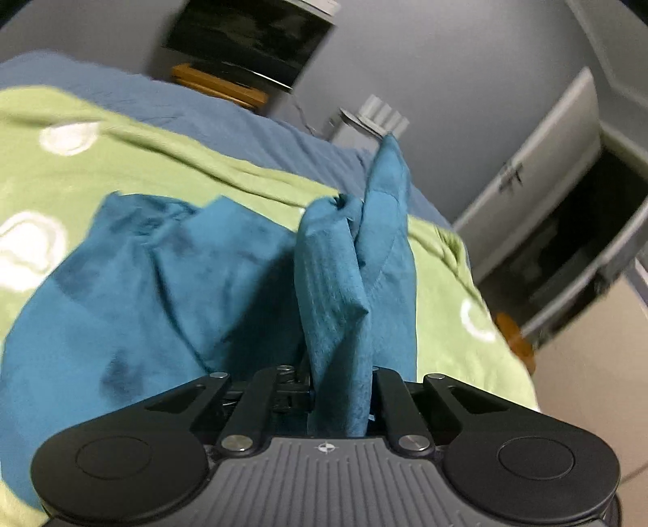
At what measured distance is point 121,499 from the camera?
0.04 m

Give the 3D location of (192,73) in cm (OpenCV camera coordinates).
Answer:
(-64.7, -102.9, 111.3)

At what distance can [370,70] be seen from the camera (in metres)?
1.45

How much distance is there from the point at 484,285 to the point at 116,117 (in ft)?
10.89

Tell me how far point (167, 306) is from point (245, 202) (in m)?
0.24

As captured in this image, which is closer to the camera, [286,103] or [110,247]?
[110,247]

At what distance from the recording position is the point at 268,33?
1.14 metres

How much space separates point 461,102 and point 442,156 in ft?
1.37

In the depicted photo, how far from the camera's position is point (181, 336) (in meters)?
0.27

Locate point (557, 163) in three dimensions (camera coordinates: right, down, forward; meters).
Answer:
(1.922, -0.989, 1.792)

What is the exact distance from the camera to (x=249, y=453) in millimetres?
58

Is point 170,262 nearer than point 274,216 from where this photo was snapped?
Yes

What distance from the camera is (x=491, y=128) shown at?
1649 mm

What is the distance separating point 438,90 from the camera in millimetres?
1516

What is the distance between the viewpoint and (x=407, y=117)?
65.45 inches

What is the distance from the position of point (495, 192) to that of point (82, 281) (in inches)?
86.62

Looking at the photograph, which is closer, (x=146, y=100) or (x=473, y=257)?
(x=146, y=100)

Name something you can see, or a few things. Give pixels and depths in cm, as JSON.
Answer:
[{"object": "green blanket", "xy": [101, 161], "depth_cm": 33.2}, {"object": "dark screen", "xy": [247, 36], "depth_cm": 113.7}, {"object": "large teal garment", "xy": [161, 283], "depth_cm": 28.2}, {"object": "open grey cabinet", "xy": [567, 226], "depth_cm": 252.2}, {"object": "wooden stand", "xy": [218, 87], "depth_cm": 118.4}]
